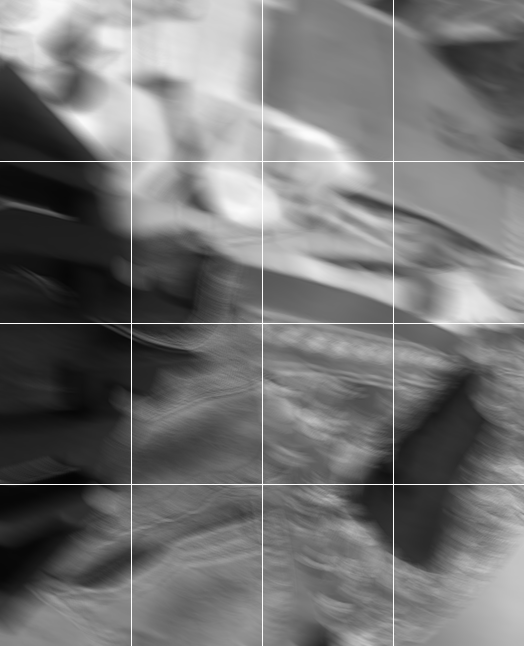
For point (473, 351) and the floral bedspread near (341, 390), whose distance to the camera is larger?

point (473, 351)

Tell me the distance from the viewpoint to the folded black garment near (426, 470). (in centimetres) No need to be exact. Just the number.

29

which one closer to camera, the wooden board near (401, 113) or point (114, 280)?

point (114, 280)

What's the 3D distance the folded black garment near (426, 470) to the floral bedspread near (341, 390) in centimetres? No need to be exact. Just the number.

19

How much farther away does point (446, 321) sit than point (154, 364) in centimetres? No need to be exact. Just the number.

17

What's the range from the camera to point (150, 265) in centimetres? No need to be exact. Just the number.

12

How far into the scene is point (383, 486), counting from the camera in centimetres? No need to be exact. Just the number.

24

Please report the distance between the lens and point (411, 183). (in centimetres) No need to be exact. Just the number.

29

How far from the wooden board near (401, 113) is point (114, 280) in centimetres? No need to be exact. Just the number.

38

